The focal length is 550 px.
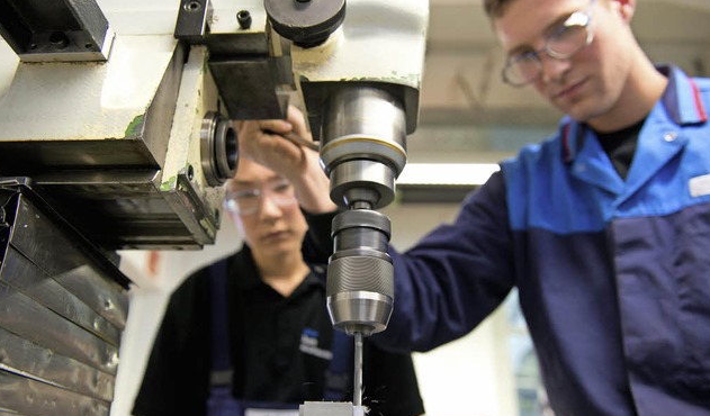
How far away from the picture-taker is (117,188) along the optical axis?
572mm

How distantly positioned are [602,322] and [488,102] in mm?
2344

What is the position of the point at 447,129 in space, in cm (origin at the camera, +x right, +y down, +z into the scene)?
(50, -42, 297)

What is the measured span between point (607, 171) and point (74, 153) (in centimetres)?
101

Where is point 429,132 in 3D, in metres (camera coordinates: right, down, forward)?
(0.39, -0.39, 2.87)

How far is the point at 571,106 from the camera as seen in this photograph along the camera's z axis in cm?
126

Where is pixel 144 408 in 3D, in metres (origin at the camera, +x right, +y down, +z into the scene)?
(-0.59, 0.56, 1.54)

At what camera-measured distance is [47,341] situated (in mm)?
548

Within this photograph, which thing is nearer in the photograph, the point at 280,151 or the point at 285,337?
the point at 280,151

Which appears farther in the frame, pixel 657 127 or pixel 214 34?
pixel 657 127

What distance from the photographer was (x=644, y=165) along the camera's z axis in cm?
112

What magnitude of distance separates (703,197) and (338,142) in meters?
0.82

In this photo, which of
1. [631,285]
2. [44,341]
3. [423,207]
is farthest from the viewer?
[423,207]

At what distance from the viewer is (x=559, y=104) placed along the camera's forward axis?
129 centimetres

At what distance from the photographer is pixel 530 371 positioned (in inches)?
124

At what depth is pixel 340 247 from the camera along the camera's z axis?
527 mm

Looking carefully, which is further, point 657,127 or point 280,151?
point 657,127

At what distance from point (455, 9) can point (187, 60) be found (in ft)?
7.67

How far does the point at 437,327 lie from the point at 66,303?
0.75 metres

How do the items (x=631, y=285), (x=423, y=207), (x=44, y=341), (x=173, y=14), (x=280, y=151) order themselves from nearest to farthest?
1. (x=44, y=341)
2. (x=173, y=14)
3. (x=280, y=151)
4. (x=631, y=285)
5. (x=423, y=207)

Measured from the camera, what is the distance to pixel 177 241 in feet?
2.28

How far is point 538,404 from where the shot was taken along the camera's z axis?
292 centimetres

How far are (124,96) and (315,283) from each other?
3.82 ft
